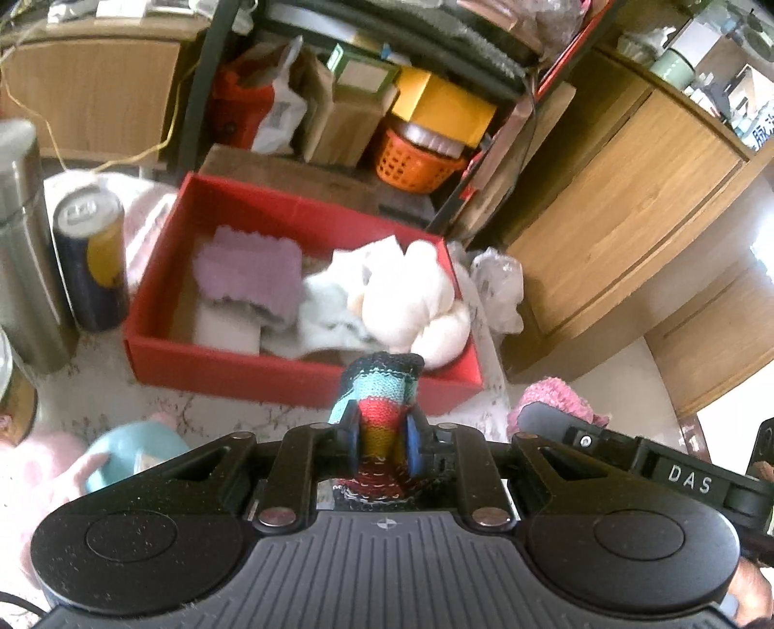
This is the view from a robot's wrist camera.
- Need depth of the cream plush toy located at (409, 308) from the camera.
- around 28.6 cm
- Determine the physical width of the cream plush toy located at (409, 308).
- around 7.8 cm
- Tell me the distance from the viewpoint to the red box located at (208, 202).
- around 31.1 cm
